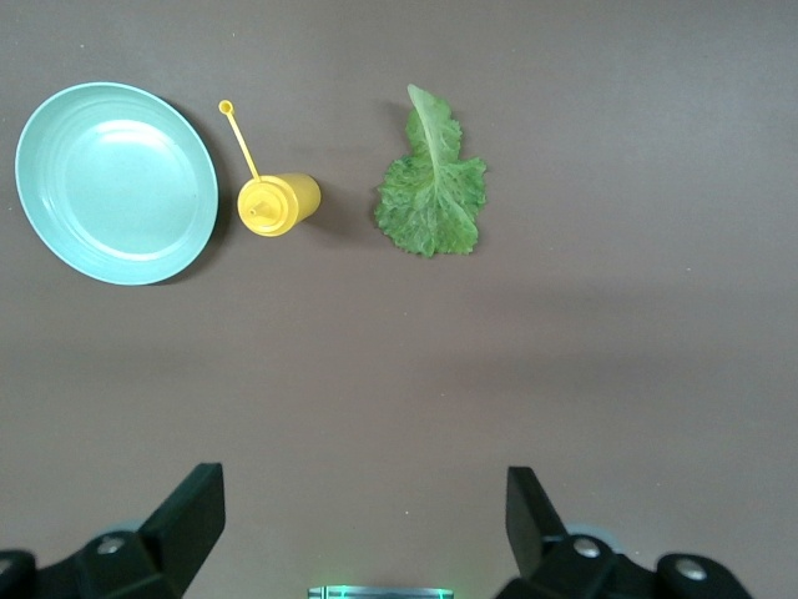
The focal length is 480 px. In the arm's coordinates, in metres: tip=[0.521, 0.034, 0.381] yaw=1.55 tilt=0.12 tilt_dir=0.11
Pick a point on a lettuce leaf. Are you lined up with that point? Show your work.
Lettuce leaf: at (430, 205)
Spot straight below the gripper: (383, 276)
Gap right in the picture ≈ 0.050 m
Gap up in the picture ≈ 0.077 m
Picture right, in the arm's axes = (cos(yaw), sin(yaw)) = (cos(1.55), sin(1.55)) = (0.021, 1.000)
Picture up, in the arm's axes = (-sin(yaw), cos(yaw)) = (-1.000, 0.021)
Move = gap right · picture right + gap up · picture up = 0.050 · (0.021, 1.000) + 0.077 · (-1.000, 0.021) = (-0.076, 0.052) m
Target = tip + move = (0.521, 0.034) + (-0.076, 0.052) = (0.445, 0.086) m
Length of the move = √((-0.076)² + 0.052²) = 0.092 m
Lined up (within 0.02 m)? 0.092 ≥ 0.02, so no
